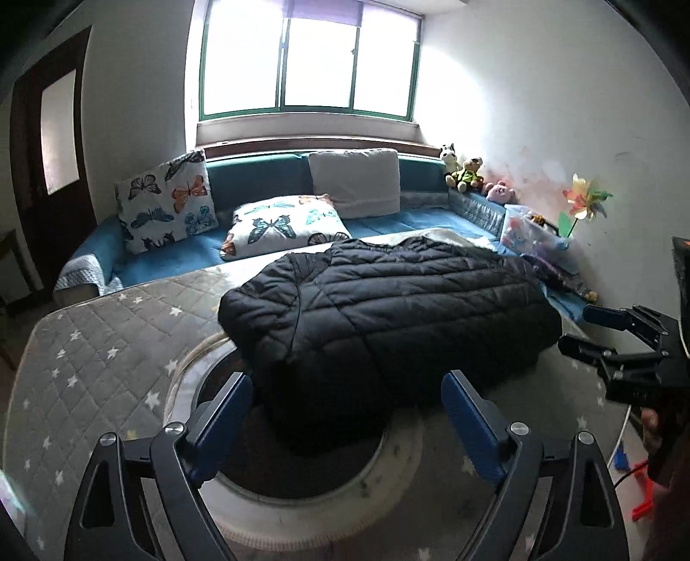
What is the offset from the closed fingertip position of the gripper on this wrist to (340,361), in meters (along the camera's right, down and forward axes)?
(-0.007, 0.027, 0.128)

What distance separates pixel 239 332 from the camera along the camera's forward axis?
0.947 ft

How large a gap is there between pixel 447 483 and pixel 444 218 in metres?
1.829

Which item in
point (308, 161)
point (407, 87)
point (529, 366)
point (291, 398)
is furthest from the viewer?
point (407, 87)

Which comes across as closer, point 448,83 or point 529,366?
point 529,366

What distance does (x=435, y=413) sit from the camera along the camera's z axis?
1.057 ft

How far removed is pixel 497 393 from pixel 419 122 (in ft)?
9.356

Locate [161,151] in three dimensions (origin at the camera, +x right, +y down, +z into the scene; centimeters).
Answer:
(-117.8, -93.2, 119.7)

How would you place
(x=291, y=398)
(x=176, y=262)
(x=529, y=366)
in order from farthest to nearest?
(x=176, y=262), (x=529, y=366), (x=291, y=398)

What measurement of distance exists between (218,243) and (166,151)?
801mm

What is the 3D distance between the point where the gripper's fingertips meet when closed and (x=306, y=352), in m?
0.130

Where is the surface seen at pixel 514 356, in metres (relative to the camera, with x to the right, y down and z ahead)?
(0.238, 0.082, 0.321)

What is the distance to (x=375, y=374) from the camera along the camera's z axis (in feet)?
0.873

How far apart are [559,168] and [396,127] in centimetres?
166.4

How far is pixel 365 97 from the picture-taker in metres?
2.098

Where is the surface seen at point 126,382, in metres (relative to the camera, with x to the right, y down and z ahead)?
(-0.338, 0.128, 0.290)

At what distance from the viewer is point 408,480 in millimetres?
251

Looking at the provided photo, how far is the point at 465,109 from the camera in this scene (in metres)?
1.711

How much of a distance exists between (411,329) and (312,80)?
2576mm

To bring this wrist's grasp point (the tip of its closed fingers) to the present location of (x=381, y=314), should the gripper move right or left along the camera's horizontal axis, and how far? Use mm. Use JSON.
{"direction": "right", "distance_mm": 38}

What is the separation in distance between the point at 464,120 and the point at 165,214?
2.370 metres

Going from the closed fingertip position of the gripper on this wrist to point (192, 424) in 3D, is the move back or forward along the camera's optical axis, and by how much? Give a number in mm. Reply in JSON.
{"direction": "back", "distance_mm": 51}

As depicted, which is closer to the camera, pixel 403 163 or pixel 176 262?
pixel 176 262

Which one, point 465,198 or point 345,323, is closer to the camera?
point 345,323

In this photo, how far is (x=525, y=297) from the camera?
0.340 m

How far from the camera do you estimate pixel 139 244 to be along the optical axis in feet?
3.896

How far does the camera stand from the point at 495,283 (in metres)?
0.358
